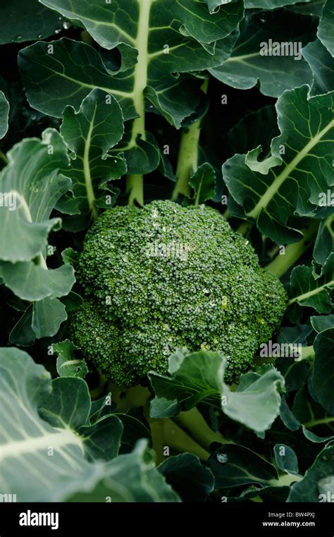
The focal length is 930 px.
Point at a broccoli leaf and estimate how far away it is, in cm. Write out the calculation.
Location: (215, 391)
Edge pixels: (150, 379), (280, 400)
Apparent size = √((280 - 150)² + (400 - 379)²) = 132 px
Real size ≈ 9.0 cm
Depth = focal length · real size / apparent size = 930 · 9.0 / 132 = 63.4 cm
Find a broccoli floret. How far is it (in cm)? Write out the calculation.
Location: (171, 292)
Edge pixels: (82, 290), (285, 296)
Apparent size = √((285 - 82)² + (296 - 290)²) = 203 px
Real size ≈ 15.9 cm
Depth = focal length · real size / apparent size = 930 · 15.9 / 203 = 72.8 cm
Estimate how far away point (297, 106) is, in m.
0.727
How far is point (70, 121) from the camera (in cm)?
71.0
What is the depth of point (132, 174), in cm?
78.6
